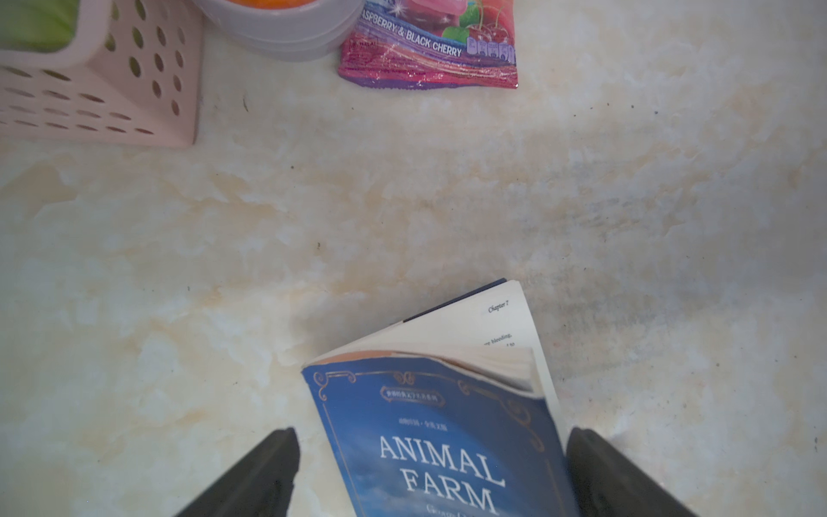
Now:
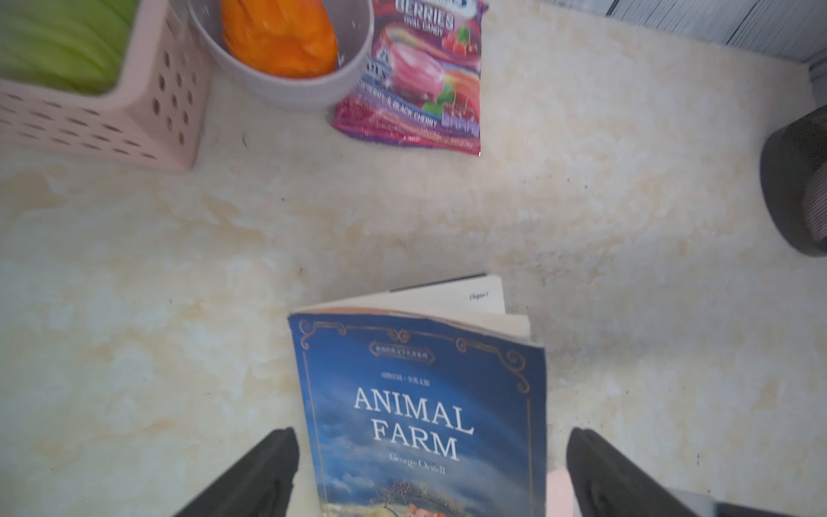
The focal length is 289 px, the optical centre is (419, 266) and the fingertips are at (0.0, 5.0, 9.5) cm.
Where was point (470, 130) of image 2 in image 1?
[503, 55]
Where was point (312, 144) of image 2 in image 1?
[318, 99]
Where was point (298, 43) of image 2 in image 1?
out of view
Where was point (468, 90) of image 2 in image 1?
[498, 3]
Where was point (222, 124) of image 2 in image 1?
[220, 89]
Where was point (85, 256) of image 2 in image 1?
[101, 247]
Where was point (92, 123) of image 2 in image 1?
[71, 94]
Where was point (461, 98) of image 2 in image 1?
[491, 15]
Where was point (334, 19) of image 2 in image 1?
out of view
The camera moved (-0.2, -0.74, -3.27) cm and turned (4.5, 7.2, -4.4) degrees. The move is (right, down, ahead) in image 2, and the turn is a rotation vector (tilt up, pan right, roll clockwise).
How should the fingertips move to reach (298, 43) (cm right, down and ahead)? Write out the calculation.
Match in image 1: out of view, so can't triangulate
Depth: about 19.0 cm
Right of the camera: about -7.9 cm
Down from the camera: about -13.7 cm
From the fingertips = (right, down, depth) - fingertips = (-7.9, -13.7, 19.0) - (0.0, 5.0, 9.5) = (-7.9, -18.7, 9.5) cm
Between the fingers? no
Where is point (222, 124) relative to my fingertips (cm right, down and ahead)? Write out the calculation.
Match in image 1: (220, 89)
Lens distortion: small
With the camera's turn undone = (220, 89) rotated by (-4.5, -7.2, 4.4) degrees = (188, 87)
Disparity in y = 87 - 124 = -37 px
Pixels from centre = 87 - 266 = -179 px
Depth = (focal length * move down - pixels from centre * move ahead) / disparity = (289 * (-0.74) - (-179) * (-3.27)) / (-37) = (-213.86 - 585.33) / (-37) = -799.19 / (-37) = 21.6 cm
Right of the camera: about -14.7 cm
Down from the camera: about -10.0 cm
From the fingertips = (right, down, depth) - fingertips = (-14.7, -10.0, 21.6) - (0.0, 5.0, 9.5) = (-14.7, -15.0, 12.1) cm
Between the fingers? no
